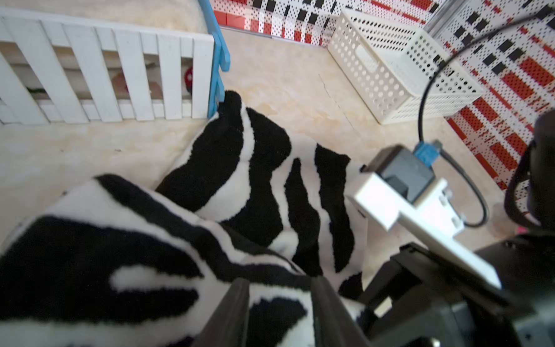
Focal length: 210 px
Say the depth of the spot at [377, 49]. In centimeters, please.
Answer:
58.9
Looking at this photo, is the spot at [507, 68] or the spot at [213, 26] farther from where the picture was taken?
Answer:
spot at [507, 68]
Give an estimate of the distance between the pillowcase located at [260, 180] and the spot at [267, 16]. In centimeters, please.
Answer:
40.3
